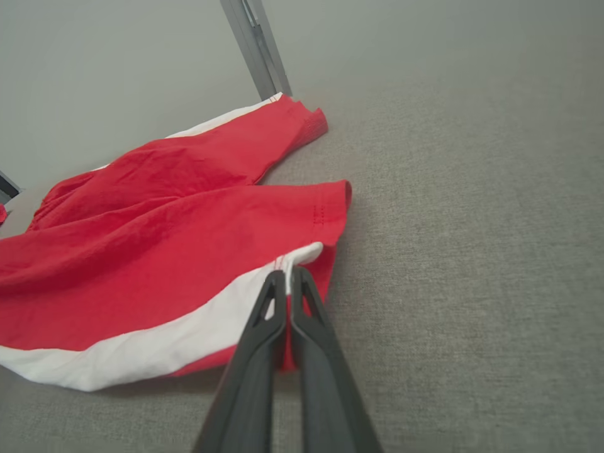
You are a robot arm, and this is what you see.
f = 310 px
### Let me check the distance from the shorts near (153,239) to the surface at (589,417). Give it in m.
0.248 m

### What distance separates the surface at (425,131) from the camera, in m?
0.257 m

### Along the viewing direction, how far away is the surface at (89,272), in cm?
20.9 cm

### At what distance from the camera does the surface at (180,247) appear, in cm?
20.9 cm

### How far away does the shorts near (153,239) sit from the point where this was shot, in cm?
21.9 cm

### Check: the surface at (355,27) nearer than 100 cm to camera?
yes

